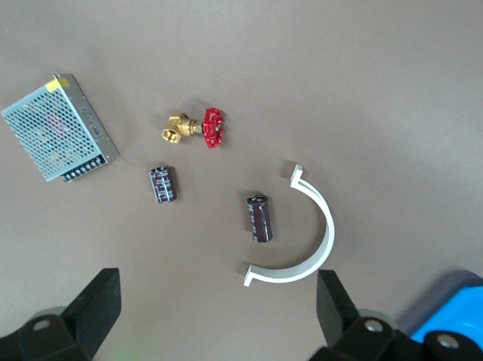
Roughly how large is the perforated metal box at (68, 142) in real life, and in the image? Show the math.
Real span ≈ 12.5 cm
Edges: (34, 91), (88, 171)
Apparent span = √((88 - 34)² + (171 - 91)²) = 97 px
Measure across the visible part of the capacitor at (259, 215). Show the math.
Real span ≈ 6.6 cm
Edges: (256, 195), (263, 241)
Apparent span = √((263 - 256)² + (241 - 195)²) = 47 px
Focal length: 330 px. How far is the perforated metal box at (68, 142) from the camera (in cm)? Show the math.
Distance = focal length × real span / apparent span = 330 × 12.5 / 97 = 42.5 cm
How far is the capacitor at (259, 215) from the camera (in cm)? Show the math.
Distance = focal length × real span / apparent span = 330 × 6.6 / 47 = 46.3 cm
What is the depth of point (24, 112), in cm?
43.9
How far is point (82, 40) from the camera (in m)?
0.438
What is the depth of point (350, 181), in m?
0.459
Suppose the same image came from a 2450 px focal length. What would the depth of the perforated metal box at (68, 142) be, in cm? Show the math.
Distance = focal length × real span / apparent span = 2450 × 12.5 / 97 = 315.7 cm
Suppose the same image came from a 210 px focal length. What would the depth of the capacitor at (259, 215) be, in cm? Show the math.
Distance = focal length × real span / apparent span = 210 × 6.6 / 47 = 29.5 cm
